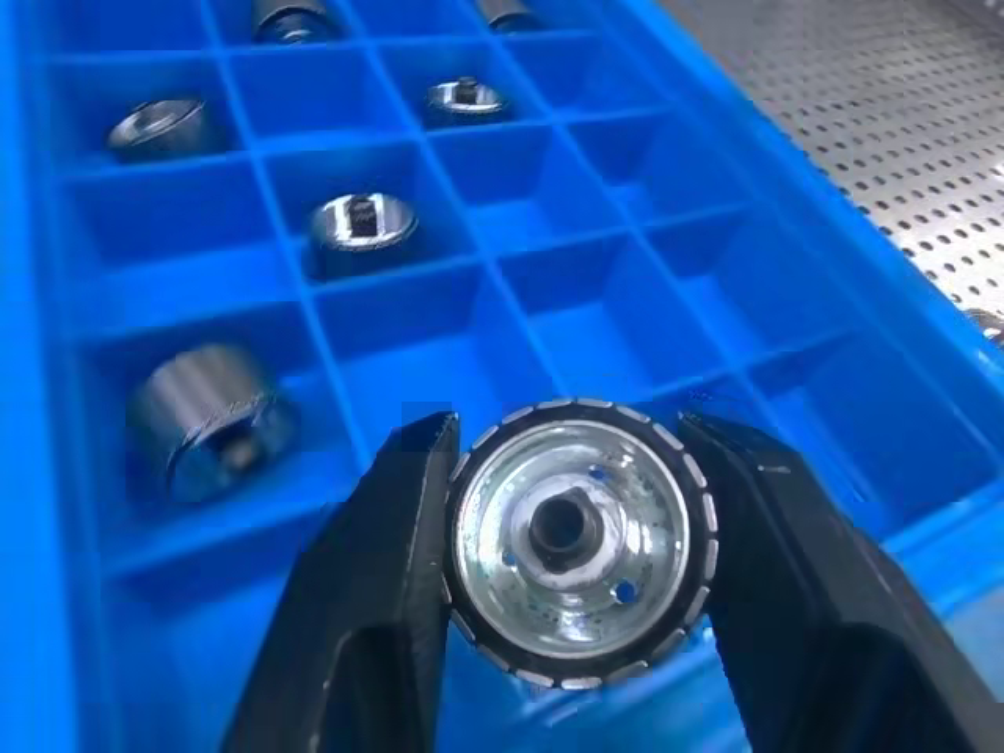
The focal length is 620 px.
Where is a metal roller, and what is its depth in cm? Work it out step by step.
Pixel: (210, 419)
Edges: (178, 356), (245, 479)
Size in the image = √((245 − 178)² + (479 − 356)²) = 140 px
Real size ≈ 3.3 cm
Depth = focal length × real size ÷ size in the image = 620 × 3.3 ÷ 140 = 14.6 cm
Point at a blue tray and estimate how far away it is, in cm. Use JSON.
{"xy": [632, 243], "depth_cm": 19.2}
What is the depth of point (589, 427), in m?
0.093
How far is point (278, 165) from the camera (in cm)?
18.6
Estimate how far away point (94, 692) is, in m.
0.093
